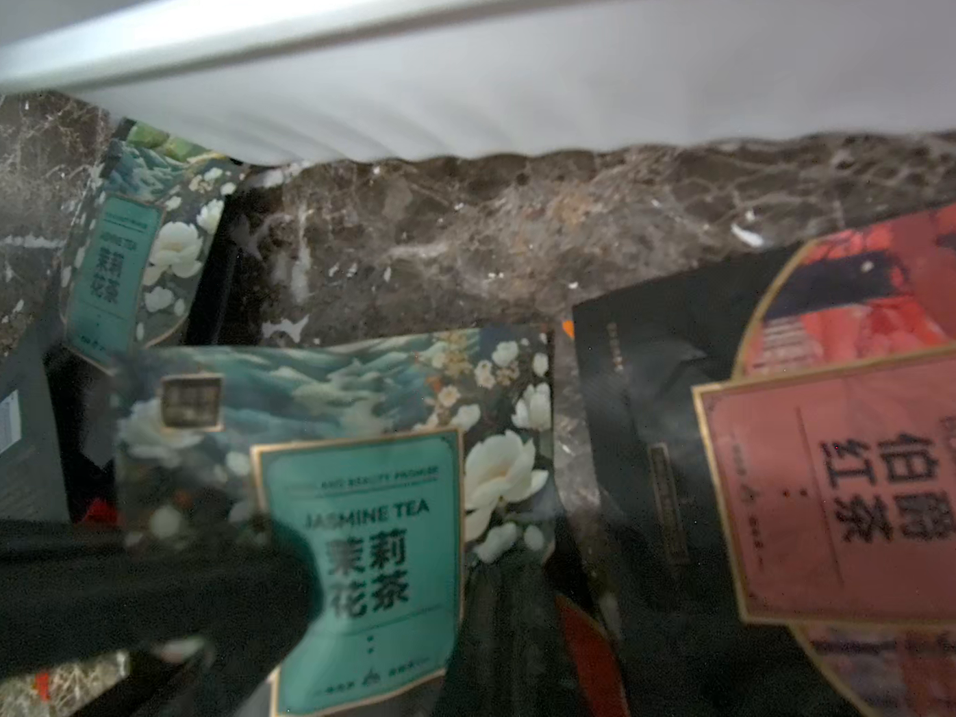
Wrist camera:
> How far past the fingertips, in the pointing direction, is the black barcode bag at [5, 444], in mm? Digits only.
53
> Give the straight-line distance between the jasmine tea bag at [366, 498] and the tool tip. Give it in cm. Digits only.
3.3
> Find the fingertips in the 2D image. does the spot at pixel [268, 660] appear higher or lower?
lower
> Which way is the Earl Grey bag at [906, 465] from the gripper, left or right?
right
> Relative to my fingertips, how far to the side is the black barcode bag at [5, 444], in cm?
16.3 left
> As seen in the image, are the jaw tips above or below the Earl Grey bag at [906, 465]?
below
